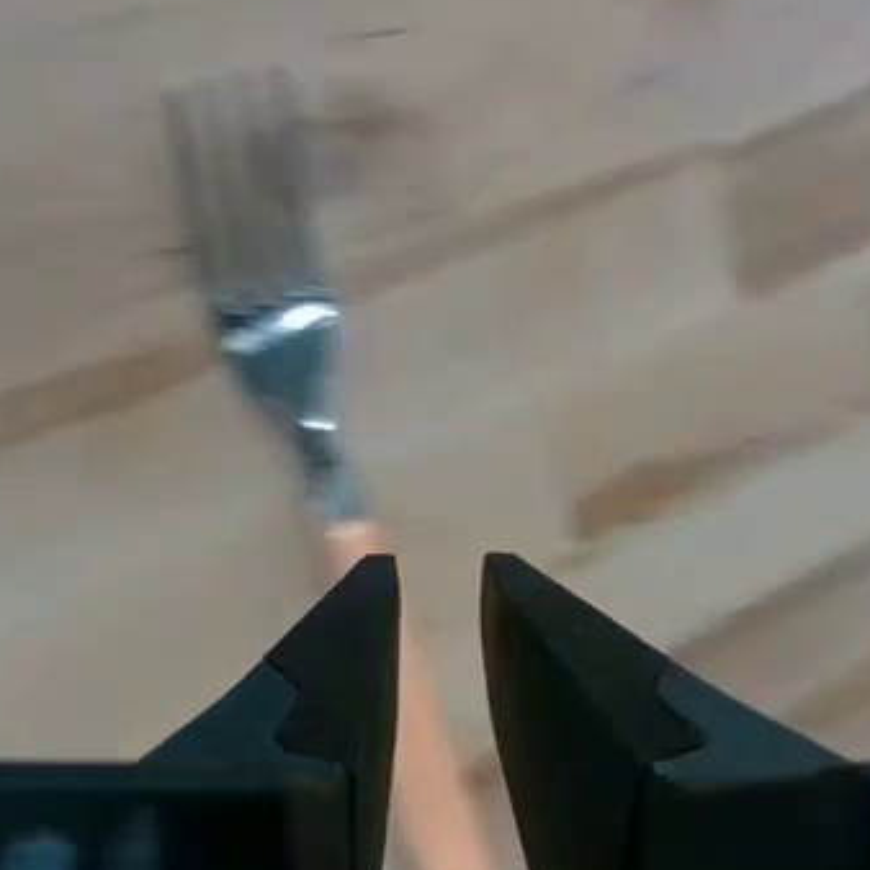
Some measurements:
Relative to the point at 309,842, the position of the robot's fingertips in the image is higher.
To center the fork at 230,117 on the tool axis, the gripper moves 3.9 cm left and 6.1 cm up.
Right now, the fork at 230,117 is 11.0 cm from the gripper tips.
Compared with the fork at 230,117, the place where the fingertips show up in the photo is lower.
